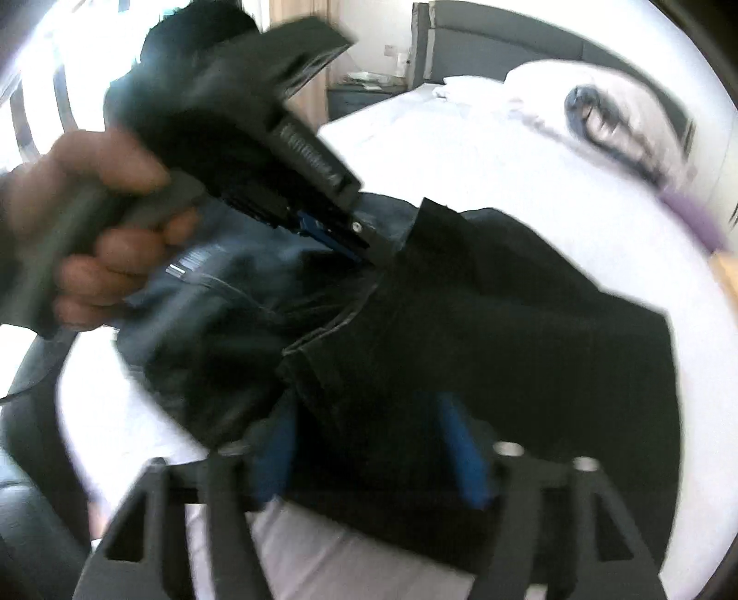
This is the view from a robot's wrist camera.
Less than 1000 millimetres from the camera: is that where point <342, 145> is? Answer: yes
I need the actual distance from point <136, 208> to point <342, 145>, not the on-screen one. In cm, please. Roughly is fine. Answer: 49 centimetres
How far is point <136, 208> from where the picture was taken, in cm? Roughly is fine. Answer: 10 centimetres
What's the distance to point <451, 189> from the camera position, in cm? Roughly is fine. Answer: 38 centimetres
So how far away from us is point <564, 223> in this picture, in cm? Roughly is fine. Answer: 36 centimetres
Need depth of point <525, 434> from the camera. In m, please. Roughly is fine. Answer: 0.13 metres
